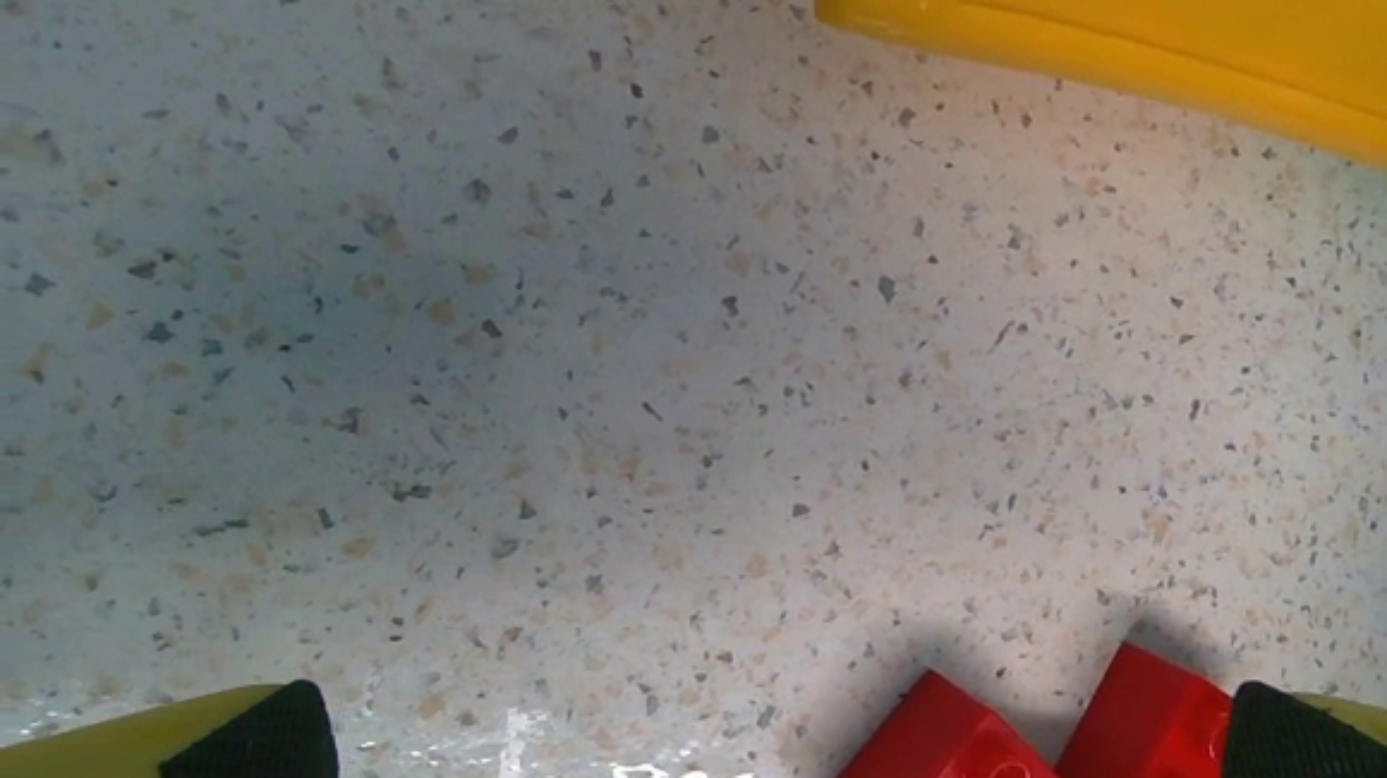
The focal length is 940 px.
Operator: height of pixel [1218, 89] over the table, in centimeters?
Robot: 3.1
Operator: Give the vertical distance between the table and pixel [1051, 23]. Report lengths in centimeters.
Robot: 3.4
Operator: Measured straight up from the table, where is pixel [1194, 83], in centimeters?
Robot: 3.2
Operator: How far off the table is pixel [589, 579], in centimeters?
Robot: 0.0
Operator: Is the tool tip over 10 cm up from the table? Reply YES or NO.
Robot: NO
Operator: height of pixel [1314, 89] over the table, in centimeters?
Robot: 3.3
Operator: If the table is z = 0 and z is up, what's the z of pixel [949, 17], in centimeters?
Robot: 3.3
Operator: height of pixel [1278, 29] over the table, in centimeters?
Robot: 3.8
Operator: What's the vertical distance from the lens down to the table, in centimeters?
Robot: 14.0
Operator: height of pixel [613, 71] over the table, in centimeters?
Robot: 0.0
